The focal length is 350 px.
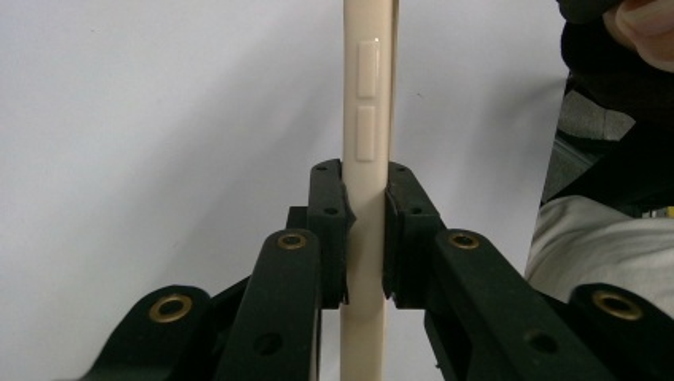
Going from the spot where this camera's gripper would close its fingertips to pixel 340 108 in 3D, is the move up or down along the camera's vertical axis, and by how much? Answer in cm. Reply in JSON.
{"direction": "up", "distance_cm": 6.0}

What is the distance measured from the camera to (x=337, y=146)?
23.2cm

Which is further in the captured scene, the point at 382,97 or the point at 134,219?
the point at 134,219

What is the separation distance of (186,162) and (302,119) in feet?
0.257

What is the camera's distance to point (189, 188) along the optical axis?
195 mm

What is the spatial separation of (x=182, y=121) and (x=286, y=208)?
8.3 cm

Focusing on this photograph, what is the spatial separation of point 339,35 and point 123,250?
8.28 inches

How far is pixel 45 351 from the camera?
0.151 meters

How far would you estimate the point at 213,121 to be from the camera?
21.4cm

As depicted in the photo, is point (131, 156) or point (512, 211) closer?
point (131, 156)

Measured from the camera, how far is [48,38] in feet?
0.672

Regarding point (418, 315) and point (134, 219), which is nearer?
point (134, 219)

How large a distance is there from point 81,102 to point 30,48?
4.6cm

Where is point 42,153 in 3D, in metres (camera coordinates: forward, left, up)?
(0.180, 0.155, 0.020)

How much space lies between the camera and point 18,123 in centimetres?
18.3

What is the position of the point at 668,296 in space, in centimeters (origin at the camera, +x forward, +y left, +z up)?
(26.7, -25.9, -8.2)

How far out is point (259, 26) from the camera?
25.2 cm

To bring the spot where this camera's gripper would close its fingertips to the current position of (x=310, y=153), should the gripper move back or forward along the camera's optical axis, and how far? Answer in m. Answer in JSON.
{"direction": "forward", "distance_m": 0.113}

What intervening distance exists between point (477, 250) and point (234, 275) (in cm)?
14.5

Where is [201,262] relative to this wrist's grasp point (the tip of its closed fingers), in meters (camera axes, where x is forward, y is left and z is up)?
(0.070, 0.081, -0.036)

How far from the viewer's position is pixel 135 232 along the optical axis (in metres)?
0.179

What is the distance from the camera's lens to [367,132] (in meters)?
0.091

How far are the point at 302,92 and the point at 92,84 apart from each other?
0.414 feet

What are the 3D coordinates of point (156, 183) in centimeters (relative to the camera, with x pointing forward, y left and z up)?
(19.1, 10.0, 0.4)

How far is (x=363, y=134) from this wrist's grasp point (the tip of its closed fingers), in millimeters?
26

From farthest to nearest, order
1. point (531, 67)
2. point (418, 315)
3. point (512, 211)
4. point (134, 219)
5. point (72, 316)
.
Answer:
point (531, 67) > point (512, 211) > point (418, 315) > point (134, 219) > point (72, 316)

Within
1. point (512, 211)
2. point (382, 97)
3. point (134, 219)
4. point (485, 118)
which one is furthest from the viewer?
point (485, 118)
